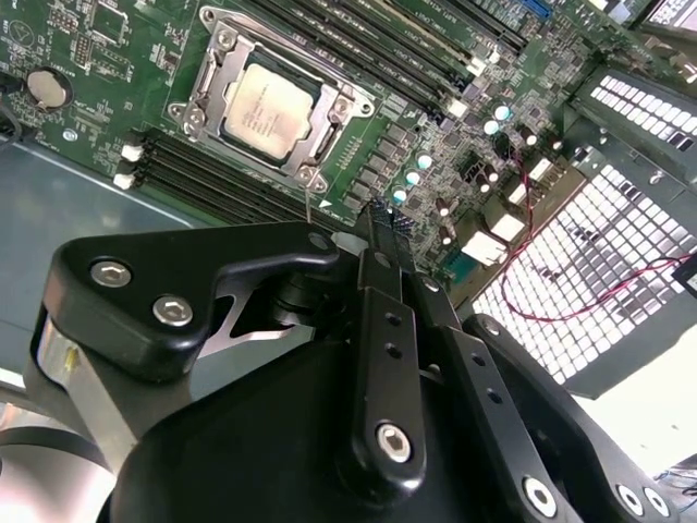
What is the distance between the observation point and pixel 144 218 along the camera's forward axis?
26.7 centimetres

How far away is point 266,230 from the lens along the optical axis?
0.350ft

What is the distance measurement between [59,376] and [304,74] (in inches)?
7.79

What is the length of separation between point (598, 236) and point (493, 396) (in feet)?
0.52

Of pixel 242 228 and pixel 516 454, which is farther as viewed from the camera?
pixel 242 228

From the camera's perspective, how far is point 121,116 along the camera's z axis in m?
0.25

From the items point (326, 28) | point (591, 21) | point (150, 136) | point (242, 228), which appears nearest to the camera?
point (242, 228)

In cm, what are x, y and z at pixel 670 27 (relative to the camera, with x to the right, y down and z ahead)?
(14.4, -10.3, 19.1)

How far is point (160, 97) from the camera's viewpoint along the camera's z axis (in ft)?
0.80

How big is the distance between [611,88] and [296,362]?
0.721ft

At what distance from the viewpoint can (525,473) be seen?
0.217 ft

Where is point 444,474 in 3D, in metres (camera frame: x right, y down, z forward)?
(0.016, 0.035, 0.069)

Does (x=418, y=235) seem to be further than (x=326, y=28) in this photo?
Yes

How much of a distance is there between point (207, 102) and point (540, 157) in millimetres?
191

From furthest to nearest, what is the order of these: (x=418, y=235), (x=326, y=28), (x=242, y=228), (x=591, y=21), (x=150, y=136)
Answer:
(x=418, y=235) → (x=150, y=136) → (x=326, y=28) → (x=591, y=21) → (x=242, y=228)

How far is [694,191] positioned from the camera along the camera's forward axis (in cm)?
16.7

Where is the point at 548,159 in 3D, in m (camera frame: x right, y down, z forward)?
(0.115, -0.057, 0.246)

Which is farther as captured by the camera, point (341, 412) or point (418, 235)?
point (418, 235)

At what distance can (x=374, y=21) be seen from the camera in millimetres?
217

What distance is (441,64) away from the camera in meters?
0.23

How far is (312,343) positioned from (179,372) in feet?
0.09

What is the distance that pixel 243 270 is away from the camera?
92mm

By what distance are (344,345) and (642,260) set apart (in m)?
0.15
